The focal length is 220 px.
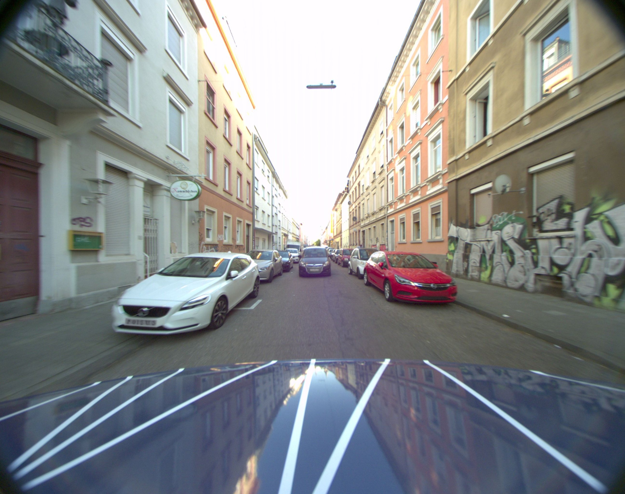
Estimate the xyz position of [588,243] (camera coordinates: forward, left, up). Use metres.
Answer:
(5.06, -6.33, 0.13)

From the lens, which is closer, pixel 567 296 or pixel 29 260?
pixel 29 260

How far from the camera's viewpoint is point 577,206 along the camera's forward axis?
5.24 m

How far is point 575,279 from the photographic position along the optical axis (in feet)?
17.0

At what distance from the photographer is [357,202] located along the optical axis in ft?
107

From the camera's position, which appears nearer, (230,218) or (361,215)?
(230,218)

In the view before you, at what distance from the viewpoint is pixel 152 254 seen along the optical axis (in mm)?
8061

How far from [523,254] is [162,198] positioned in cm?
1216

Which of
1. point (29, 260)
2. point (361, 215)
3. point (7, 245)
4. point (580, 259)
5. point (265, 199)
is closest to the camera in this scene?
point (7, 245)

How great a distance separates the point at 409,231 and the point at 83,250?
15.2 m

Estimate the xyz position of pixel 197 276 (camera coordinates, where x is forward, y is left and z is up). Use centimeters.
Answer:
(583, 309, -72)

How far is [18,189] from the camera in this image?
4445 mm

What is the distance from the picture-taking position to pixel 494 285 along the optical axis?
7.59 m

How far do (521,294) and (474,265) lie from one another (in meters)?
2.17

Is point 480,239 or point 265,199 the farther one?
point 265,199

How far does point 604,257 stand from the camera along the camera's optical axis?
4.72 metres

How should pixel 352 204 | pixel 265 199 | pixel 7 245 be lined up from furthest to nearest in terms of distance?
pixel 352 204, pixel 265 199, pixel 7 245

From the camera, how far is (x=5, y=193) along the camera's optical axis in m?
4.25

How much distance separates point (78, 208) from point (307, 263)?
829cm

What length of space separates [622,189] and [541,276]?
251 centimetres

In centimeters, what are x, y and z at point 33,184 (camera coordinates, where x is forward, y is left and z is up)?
(461, 589, 135)

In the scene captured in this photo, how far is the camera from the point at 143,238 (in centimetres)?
754

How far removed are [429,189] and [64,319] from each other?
14.6 m
